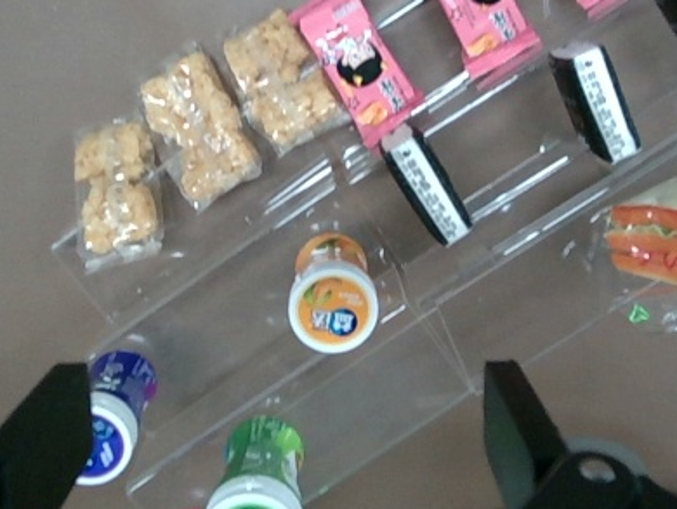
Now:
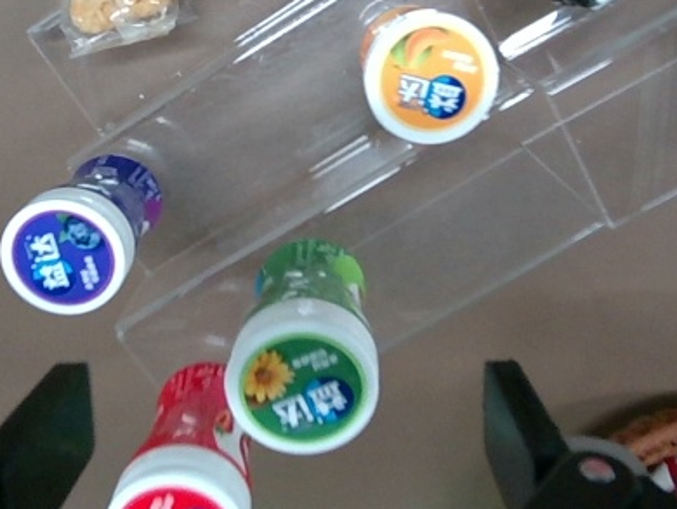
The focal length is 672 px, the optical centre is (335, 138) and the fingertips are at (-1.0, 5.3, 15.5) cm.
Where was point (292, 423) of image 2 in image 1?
out of view
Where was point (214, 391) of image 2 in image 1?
out of view
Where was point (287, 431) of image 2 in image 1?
out of view
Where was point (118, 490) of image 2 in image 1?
out of view
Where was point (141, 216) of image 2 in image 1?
[141, 399]
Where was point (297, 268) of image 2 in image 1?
[251, 444]
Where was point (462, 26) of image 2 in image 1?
[350, 275]
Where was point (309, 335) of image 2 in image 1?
[252, 504]
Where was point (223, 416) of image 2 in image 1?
out of view
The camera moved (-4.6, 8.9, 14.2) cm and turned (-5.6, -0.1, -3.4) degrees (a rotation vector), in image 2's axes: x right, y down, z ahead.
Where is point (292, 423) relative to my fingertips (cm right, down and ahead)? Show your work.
Match in image 1: out of view, so can't triangulate
Estimated depth ≈ 24.1 cm
Right of the camera = (x − centre x) × depth ÷ focal length = (292 − 335) × 24.1 ÷ 672 = -1.5 cm
Down from the camera = (y − centre y) × depth ÷ focal length = (423 − 138) × 24.1 ÷ 672 = 10.2 cm
From the fingertips = (right, down, depth) − fingertips = (-1.5, 10.2, 24.1) − (-1.0, 5.3, 15.5) = (-0.5, 4.9, 8.6) cm
Between the fingers? no
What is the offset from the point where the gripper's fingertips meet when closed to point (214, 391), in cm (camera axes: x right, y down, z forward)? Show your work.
Match in image 1: out of view, so can't triangulate
Estimated depth ≈ 30.8 cm
Right of the camera = (x − centre x) × depth ÷ focal length = (214 − 335) × 30.8 ÷ 672 = -5.5 cm
Down from the camera = (y − centre y) × depth ÷ focal length = (391 − 138) × 30.8 ÷ 672 = 11.6 cm
From the fingertips = (right, down, depth) − fingertips = (-5.5, 11.6, 30.8) − (-1.0, 5.3, 15.5) = (-4.5, 6.3, 15.3) cm
Between the fingers? no
